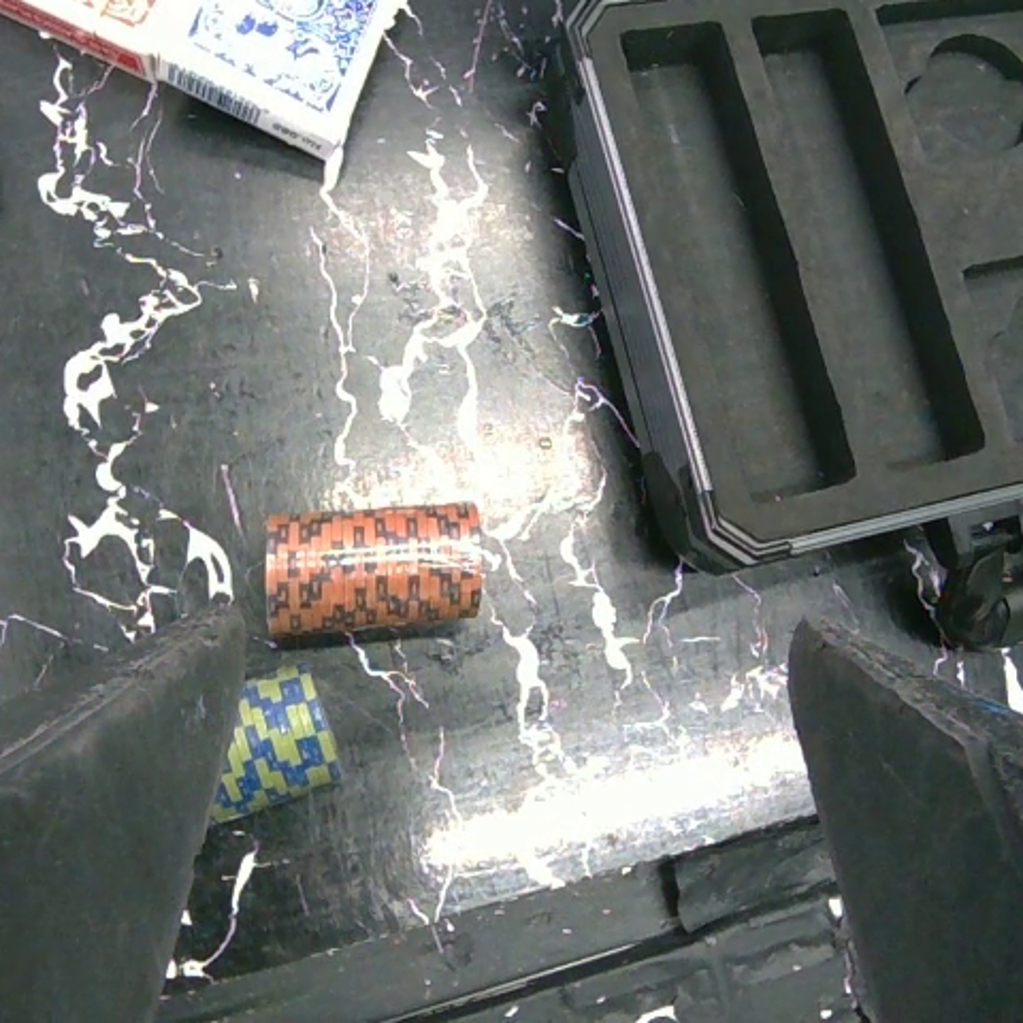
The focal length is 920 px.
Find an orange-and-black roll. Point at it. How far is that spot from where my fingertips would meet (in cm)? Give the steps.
Where the fingertips would meet: pixel (511, 629), depth ≈ 14.9 cm
Orange-and-black roll: pixel (371, 570), depth ≈ 28.8 cm
Forward = object depth - fingertip depth = 28.8 - 14.9 = 13.9 cm
Right of the fingertips ≈ -4.6 cm
Down from the fingertips ≈ -0.2 cm
Straight-line distance = √(forward² + right² + down²) = √(13.9² + (-4.6)² + (-0.2)²) = 14.6 cm
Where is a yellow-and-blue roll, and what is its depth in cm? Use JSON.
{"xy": [282, 761], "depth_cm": 27.4}
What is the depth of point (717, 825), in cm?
33.6
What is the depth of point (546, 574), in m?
0.338
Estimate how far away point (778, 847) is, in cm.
34.5
